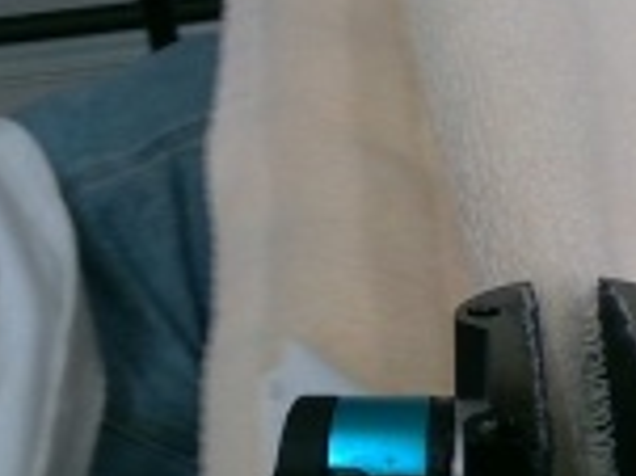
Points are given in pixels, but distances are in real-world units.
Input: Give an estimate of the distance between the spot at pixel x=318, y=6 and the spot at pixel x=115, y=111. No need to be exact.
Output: Approximately 16 cm.
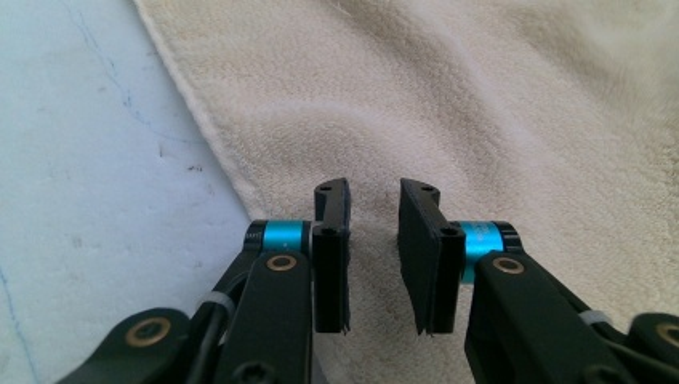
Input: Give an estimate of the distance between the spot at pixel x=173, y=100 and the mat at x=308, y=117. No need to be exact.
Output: Approximately 6 cm.
